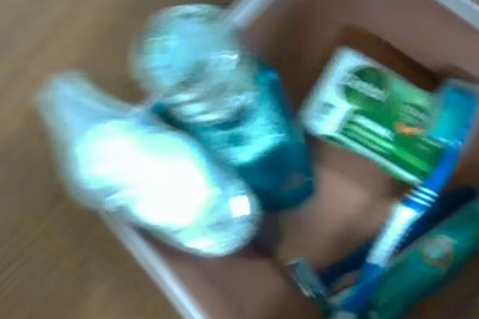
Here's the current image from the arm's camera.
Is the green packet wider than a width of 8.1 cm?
No.

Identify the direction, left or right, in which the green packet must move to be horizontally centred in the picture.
Left.

